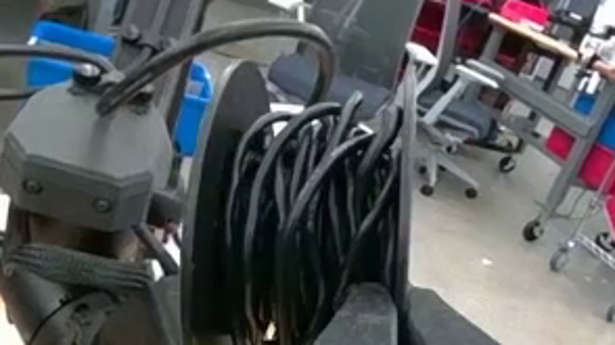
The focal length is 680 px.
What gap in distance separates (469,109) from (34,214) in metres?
3.747

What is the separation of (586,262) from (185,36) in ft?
11.736

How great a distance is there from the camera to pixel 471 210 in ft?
12.128

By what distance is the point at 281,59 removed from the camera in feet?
9.918

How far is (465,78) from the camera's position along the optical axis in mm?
3615

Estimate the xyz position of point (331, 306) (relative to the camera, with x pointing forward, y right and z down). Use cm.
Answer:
(12.5, 0.5, 2.5)

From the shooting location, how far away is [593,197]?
374.2 centimetres

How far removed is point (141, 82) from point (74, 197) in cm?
5.8

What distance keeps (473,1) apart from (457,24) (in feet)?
2.547

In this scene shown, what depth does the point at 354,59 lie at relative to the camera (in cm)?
312.9

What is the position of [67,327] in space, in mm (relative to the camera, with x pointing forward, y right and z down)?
(284, -100, 65)

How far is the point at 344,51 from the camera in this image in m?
3.140

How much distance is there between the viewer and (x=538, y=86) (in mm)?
4130

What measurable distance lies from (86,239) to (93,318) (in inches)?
1.31

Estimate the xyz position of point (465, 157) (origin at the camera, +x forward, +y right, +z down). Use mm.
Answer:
(4568, 1076, -97)

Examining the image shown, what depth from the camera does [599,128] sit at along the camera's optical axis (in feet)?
11.186

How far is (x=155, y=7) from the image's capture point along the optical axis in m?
0.401

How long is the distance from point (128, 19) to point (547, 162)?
492.2 centimetres
